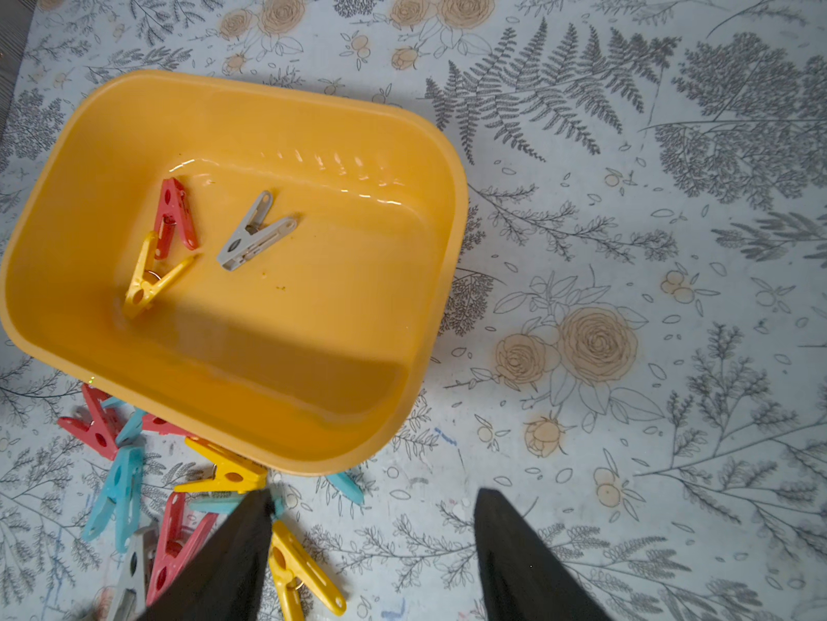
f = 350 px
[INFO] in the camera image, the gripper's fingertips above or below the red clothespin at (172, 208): Below.
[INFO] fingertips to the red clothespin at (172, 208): 14.5 cm to the left, then 3.8 cm up, then 18.8 cm forward.
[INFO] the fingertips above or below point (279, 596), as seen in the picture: Above.
